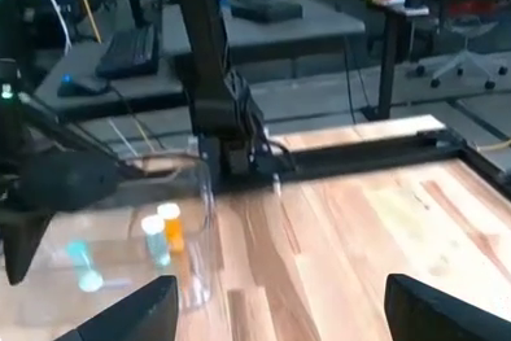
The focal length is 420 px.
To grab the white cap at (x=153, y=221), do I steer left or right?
left
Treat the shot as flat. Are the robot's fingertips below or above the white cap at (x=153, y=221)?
below
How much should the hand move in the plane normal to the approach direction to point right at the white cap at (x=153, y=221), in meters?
left by 0.127 meters, down by 0.130 meters
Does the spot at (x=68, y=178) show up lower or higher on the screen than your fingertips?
higher
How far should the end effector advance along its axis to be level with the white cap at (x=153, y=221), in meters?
0.389 meters
